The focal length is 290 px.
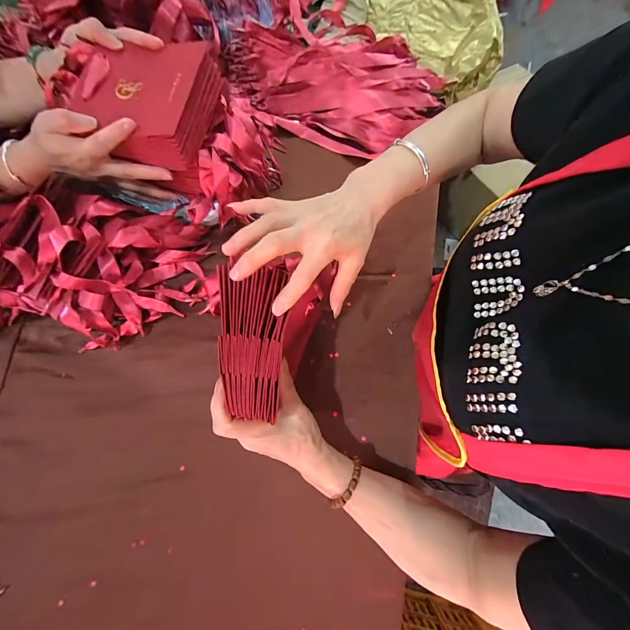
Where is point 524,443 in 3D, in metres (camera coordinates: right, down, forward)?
(0.120, 0.074, 0.167)

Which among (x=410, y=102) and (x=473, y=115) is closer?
(x=473, y=115)

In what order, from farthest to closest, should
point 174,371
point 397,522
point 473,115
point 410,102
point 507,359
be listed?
point 410,102, point 174,371, point 473,115, point 397,522, point 507,359

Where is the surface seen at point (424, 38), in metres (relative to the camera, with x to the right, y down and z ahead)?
(0.201, -0.508, 0.539)

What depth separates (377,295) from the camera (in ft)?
1.38

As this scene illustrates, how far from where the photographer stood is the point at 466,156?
31.7 cm

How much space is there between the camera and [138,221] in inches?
15.05

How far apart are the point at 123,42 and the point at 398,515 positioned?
62.6 cm

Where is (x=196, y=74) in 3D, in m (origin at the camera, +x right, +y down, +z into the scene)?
(-0.142, -0.287, 0.350)

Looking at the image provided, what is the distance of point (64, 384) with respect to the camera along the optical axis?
0.40 meters

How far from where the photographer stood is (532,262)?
19.2 cm

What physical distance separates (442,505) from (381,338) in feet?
0.64

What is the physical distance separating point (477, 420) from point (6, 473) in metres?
0.54

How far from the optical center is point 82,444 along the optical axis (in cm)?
37.5

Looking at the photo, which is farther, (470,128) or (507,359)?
(470,128)

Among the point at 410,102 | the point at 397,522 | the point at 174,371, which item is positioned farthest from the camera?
the point at 410,102

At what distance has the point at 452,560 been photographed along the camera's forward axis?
0.809 feet

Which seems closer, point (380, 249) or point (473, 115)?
point (473, 115)

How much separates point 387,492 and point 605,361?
0.22 meters

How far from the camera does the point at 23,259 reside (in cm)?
32.9

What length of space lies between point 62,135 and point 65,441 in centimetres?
37.1

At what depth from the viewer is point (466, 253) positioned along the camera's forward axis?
0.746ft
